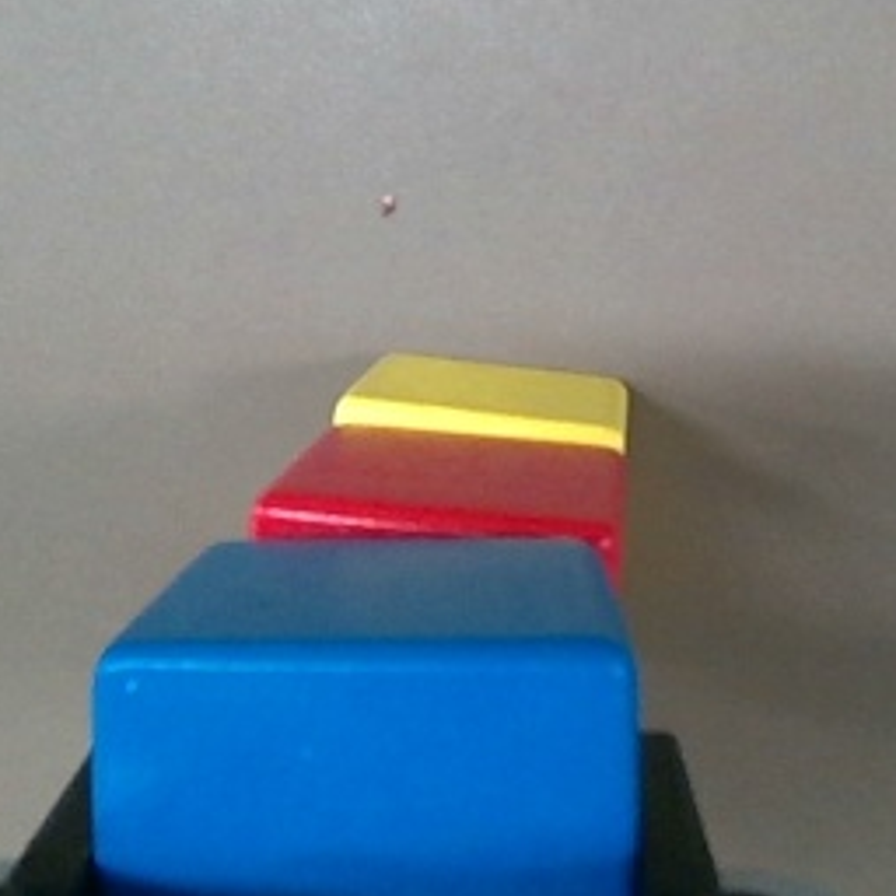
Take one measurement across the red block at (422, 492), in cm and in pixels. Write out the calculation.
Actual size: about 4.7 cm
Opposite edges: (280, 474), (620, 517)
Apparent size = sqrt((620 - 280)^2 + (517 - 474)^2) = 343 px
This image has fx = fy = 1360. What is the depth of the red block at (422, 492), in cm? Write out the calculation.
Distance = focal length * actual size / apparent size = 1360 * 4.7 / 343 = 18.6 cm
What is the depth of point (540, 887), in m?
0.121
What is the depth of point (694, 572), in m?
0.274
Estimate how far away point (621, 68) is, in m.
0.262
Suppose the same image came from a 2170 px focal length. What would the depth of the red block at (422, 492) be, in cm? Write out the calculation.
Distance = focal length * actual size / apparent size = 2170 * 4.7 / 343 = 29.7 cm
